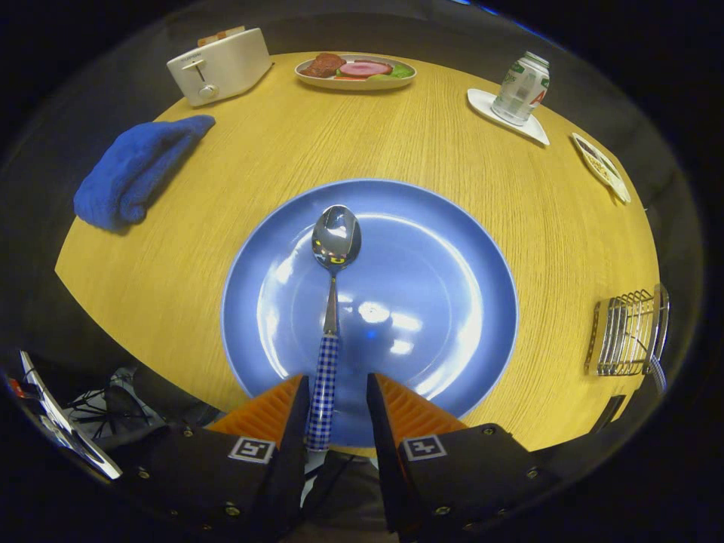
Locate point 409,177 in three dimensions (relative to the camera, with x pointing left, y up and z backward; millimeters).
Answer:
(-45, 99, -211)

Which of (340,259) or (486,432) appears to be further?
(340,259)

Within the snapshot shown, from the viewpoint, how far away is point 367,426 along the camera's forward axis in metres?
0.129

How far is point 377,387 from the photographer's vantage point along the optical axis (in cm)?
12.4

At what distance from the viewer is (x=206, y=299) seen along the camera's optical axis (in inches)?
6.49

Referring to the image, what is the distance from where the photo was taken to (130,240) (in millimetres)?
180

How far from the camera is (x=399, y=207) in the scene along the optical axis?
0.181m

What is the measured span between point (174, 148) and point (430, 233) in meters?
0.286

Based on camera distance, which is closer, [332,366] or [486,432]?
[486,432]

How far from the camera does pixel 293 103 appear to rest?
25.3 centimetres

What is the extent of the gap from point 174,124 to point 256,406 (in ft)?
1.052

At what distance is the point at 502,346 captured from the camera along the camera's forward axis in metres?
0.144

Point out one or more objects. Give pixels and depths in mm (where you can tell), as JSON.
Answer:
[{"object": "can", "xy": [522, 87]}, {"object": "toaster", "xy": [219, 64]}, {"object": "wire cutlery holder", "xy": [629, 332]}, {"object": "blue cloth", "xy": [135, 170]}, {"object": "desk", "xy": [214, 226], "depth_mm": 186}, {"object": "blue plate", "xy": [455, 302], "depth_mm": 167}]

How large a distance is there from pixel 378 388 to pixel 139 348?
8.42 inches

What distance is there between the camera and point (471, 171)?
223 mm

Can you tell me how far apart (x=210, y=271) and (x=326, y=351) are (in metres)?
0.119

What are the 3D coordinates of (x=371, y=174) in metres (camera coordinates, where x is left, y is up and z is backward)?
(-0.010, 0.101, -0.210)

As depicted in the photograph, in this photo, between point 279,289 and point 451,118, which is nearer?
point 279,289
